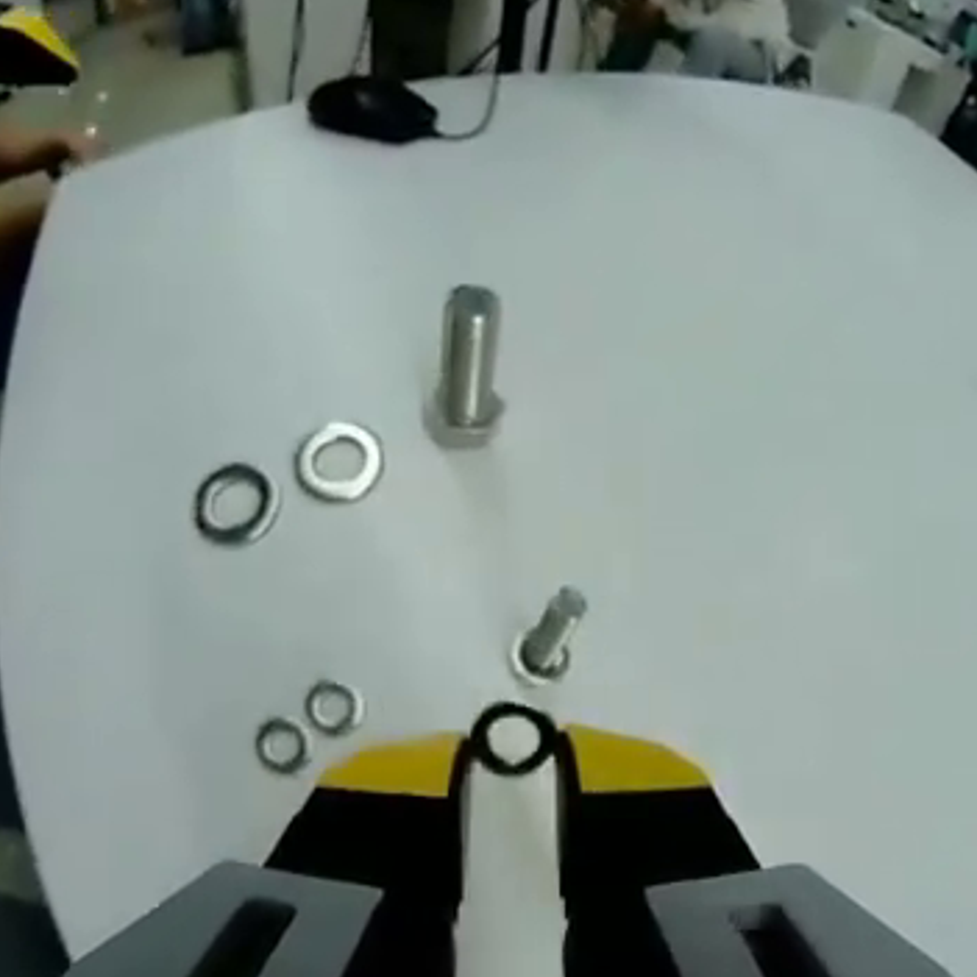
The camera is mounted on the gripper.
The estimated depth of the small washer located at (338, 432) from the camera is 23.9 centimeters.
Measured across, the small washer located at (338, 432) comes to 3.6 centimeters.
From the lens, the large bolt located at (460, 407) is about 22.7 centimeters away.
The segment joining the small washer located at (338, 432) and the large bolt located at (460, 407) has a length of 5.4 centimeters.
